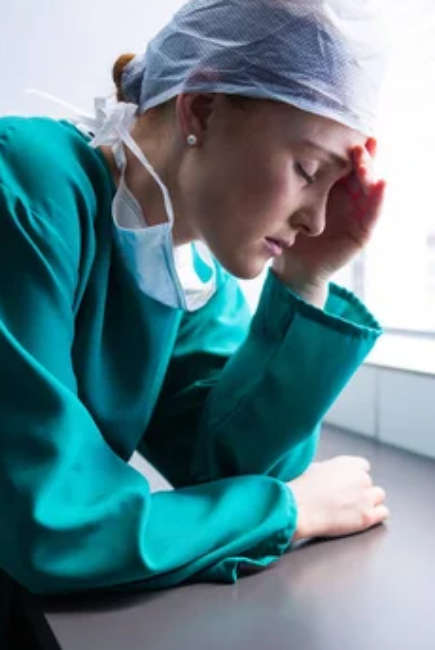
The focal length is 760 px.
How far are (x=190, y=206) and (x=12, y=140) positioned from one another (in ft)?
0.69

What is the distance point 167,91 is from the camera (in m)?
0.82

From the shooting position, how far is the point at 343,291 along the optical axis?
955 millimetres

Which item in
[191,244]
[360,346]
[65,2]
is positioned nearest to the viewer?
[360,346]

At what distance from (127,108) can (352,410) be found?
0.78 metres

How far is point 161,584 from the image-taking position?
2.25 feet

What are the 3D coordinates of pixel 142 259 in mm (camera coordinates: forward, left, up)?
(817, 79, 69)

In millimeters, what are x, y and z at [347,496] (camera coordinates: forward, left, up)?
(860, -149, -197)

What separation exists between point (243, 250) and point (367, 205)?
20 cm

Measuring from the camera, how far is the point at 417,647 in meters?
0.58

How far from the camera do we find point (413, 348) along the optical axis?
1427 mm

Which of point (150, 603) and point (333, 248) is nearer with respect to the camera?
point (150, 603)

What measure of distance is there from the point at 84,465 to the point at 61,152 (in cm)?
32

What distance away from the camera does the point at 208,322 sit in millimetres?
1083

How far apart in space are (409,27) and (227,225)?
2.62ft

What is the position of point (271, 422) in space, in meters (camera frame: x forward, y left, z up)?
(0.88, -0.06, -0.11)

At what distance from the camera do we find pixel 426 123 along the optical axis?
1370mm

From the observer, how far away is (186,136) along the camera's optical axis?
0.83 metres

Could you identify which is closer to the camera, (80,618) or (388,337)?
(80,618)

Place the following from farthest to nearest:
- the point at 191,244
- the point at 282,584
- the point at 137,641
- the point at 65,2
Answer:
the point at 65,2 → the point at 191,244 → the point at 282,584 → the point at 137,641

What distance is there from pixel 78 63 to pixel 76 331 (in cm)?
83

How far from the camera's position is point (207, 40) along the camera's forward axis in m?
0.78

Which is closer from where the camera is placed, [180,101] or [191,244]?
[180,101]
